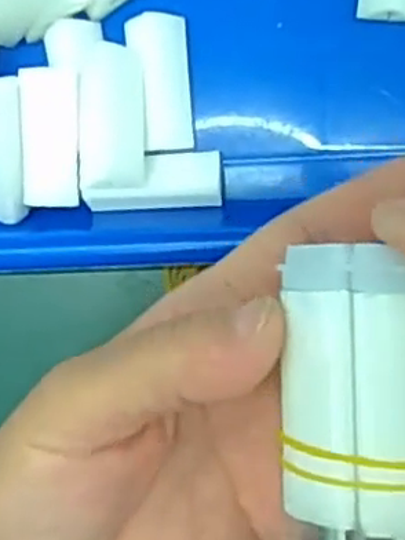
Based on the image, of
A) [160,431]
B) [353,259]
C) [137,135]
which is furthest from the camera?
[137,135]

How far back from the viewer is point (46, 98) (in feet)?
0.877

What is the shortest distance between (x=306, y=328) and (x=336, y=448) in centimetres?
2.3

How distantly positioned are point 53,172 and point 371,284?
0.143 metres

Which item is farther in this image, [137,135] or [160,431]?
[137,135]

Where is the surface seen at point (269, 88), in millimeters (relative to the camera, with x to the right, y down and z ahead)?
(23, -62, 281)

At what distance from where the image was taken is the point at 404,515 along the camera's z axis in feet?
0.531

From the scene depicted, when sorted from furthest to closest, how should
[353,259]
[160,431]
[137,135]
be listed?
[137,135]
[160,431]
[353,259]

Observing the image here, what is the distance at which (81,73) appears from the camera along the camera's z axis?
0.878 ft

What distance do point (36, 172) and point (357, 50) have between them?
0.115 metres

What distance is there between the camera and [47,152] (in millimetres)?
271

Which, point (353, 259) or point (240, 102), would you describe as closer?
point (353, 259)

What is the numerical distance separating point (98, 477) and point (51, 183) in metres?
0.115

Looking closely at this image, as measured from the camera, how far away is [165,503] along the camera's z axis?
0.712ft

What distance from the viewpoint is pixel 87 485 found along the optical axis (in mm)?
189

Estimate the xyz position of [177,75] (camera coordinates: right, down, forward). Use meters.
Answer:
(-0.009, -0.066, 0.277)

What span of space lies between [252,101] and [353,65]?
36mm

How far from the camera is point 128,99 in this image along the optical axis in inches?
10.49

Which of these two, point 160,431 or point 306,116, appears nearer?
point 160,431

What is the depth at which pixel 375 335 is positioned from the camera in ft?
0.526

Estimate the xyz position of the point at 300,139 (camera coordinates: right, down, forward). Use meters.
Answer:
(0.033, -0.044, 0.279)

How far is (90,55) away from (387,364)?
0.156 m

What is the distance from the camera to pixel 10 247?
11.33 inches
